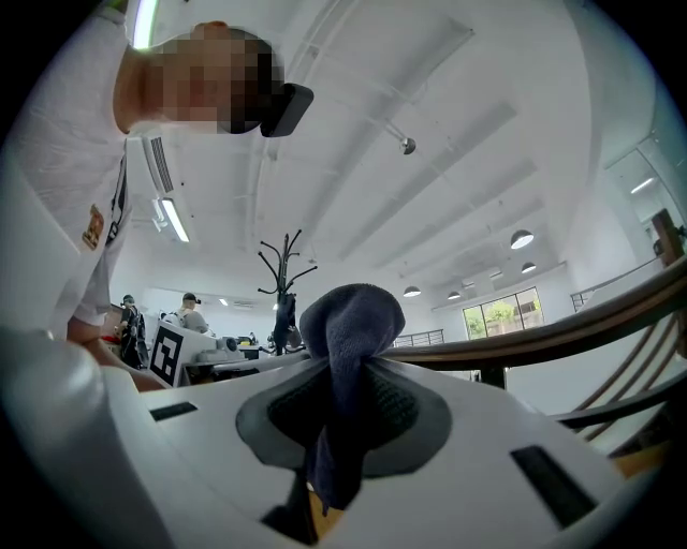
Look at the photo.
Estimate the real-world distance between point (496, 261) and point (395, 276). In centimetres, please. My estimate is 477.6 centimetres.
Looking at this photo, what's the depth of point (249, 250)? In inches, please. 188.9 inches from the camera.
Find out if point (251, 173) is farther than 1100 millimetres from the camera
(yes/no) yes
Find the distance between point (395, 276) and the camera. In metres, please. 7.462 metres from the camera.
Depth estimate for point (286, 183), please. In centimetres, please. It's roughly 318.8 centimetres from the lens.
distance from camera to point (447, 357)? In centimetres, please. 35.6 centimetres or so.
